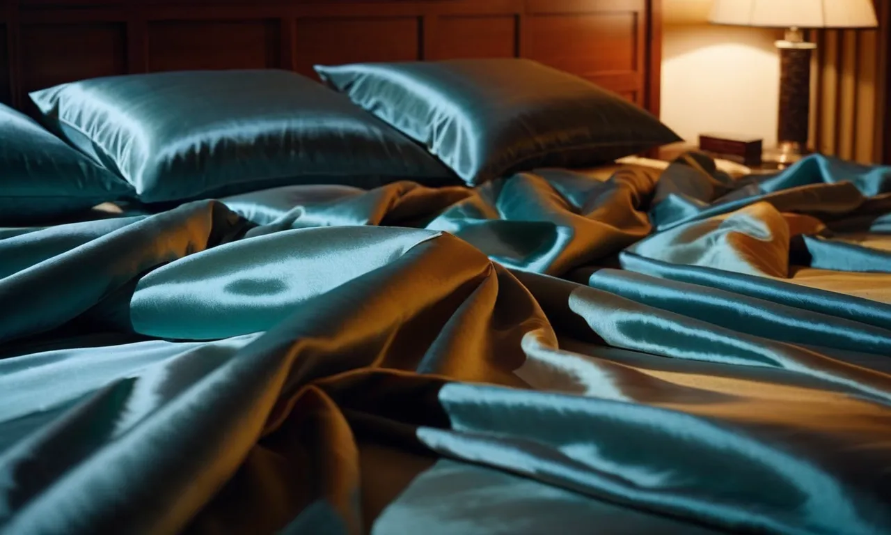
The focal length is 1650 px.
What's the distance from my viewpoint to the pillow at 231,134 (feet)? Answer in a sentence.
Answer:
I'd estimate 8.0 ft.
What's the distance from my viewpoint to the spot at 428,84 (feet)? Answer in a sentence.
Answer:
I'd estimate 9.0 ft.
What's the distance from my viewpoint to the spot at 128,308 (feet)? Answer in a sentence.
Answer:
I'd estimate 6.3 ft.
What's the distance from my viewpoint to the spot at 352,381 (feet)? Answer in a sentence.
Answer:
I'd estimate 5.5 ft.
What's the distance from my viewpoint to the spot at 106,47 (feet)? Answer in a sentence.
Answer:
I'd estimate 9.0 ft.
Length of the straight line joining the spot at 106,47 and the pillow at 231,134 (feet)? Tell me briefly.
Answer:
Straight line: 1.4 ft.
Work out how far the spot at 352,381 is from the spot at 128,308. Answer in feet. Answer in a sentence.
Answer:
My estimate is 1.2 ft.
